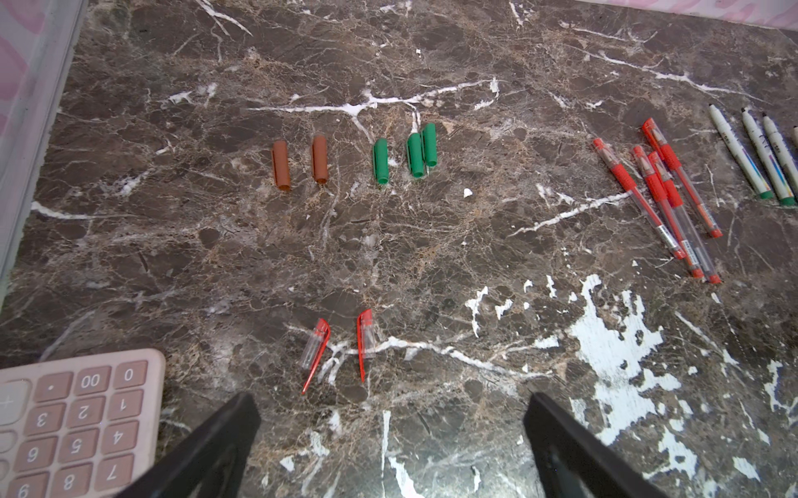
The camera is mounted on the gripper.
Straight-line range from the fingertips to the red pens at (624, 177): 366 mm.
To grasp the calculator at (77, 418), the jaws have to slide left.
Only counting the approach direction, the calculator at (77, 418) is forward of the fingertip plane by 52 mm.
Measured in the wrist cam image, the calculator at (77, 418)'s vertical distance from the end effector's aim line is 79 mm down.
